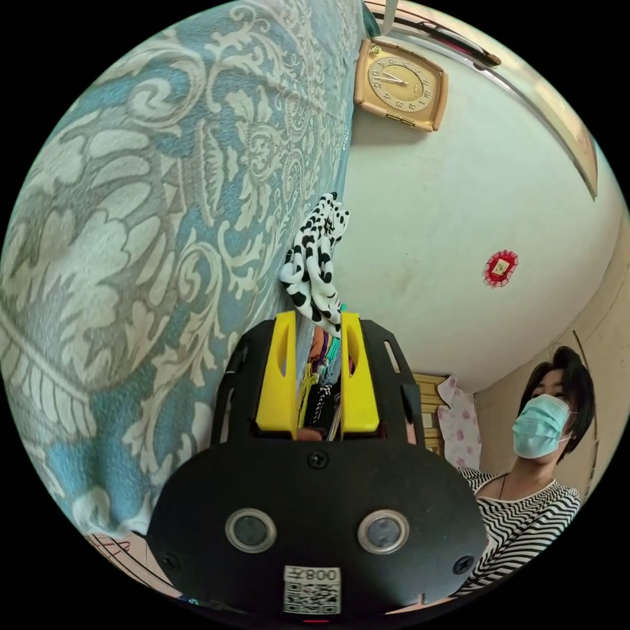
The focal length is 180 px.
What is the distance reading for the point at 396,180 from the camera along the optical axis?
0.797 meters

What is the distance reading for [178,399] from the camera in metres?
0.080

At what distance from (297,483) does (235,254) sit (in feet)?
0.453

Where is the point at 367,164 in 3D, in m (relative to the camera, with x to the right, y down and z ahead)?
(0.269, -0.856, 0.766)

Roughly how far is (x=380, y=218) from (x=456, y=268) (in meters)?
0.693

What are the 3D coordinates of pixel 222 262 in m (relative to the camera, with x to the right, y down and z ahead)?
(-0.063, -0.040, 0.109)

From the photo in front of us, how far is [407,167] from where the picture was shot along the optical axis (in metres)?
0.724

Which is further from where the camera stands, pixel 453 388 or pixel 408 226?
pixel 453 388

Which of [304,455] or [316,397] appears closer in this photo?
[304,455]

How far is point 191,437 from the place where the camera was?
88 mm

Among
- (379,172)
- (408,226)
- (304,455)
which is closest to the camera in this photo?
(304,455)

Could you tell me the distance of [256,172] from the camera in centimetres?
11.1

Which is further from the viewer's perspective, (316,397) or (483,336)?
(483,336)

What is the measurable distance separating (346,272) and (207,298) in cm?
137.6

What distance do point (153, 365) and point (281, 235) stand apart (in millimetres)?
202

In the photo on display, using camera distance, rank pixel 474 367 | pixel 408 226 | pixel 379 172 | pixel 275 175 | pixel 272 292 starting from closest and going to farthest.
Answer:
pixel 275 175 → pixel 272 292 → pixel 379 172 → pixel 408 226 → pixel 474 367

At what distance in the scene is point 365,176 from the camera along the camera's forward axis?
82.0 cm

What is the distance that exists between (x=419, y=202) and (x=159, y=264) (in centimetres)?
124.6

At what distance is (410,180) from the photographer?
30.49 inches

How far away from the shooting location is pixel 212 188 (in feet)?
0.255

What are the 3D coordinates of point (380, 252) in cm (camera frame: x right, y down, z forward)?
(44.1, -48.6, 119.1)

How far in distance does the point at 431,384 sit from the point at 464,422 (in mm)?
772

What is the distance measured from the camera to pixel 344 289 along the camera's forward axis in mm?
1532
